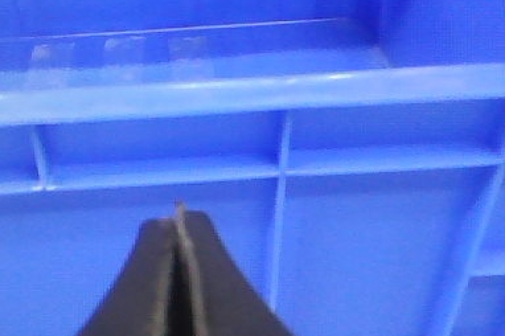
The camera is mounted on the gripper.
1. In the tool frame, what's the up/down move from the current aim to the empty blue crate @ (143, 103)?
A correction of 1.0 cm up.
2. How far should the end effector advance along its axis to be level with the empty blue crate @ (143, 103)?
It's 5.3 cm.
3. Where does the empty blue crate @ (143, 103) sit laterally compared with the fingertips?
It's 0.8 cm to the left.
